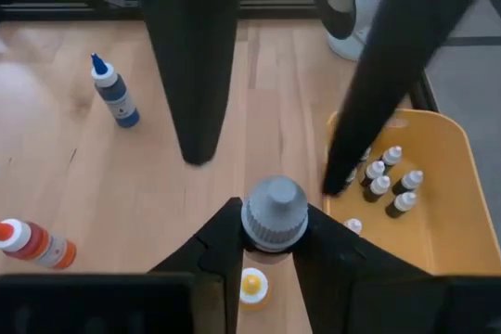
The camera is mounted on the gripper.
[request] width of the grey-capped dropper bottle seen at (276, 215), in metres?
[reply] 0.019 metres
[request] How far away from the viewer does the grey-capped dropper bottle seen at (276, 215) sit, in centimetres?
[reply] 7.2 centimetres
